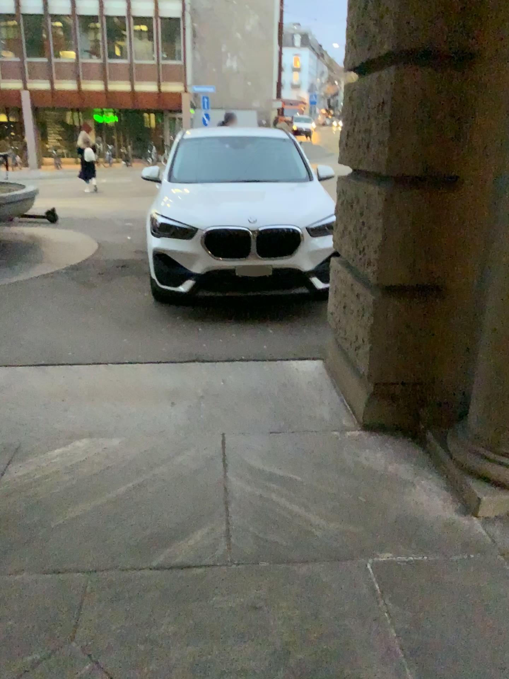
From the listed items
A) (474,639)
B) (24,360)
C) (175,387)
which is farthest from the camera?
(24,360)

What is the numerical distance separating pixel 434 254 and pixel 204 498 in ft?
5.10

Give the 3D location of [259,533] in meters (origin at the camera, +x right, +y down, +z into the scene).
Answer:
(0.02, 0.77, 2.17)

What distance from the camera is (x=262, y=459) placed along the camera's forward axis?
2.69m

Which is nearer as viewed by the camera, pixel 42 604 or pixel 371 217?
pixel 42 604

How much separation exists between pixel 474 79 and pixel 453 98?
11 centimetres

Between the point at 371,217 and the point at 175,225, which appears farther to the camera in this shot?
the point at 175,225

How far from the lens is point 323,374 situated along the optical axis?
12.1 feet

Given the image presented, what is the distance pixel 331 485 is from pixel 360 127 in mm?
1780

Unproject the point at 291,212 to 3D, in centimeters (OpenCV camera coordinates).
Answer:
(32, -101, 476)

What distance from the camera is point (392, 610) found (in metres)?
1.83

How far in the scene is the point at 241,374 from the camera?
3721mm

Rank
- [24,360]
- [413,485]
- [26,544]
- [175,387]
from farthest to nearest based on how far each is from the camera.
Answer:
[24,360] → [175,387] → [413,485] → [26,544]

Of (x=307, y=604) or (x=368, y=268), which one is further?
(x=368, y=268)

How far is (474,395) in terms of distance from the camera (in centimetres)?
249

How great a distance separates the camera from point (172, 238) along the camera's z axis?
479cm

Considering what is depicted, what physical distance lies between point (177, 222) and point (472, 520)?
337cm

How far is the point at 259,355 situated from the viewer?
4.05 metres

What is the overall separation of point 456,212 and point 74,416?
7.31 feet

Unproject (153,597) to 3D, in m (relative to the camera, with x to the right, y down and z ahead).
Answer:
(-0.33, 0.87, 1.86)

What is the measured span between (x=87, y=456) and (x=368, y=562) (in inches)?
54.7

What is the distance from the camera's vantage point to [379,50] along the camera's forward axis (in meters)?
2.57

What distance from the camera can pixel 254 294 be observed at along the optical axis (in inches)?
196
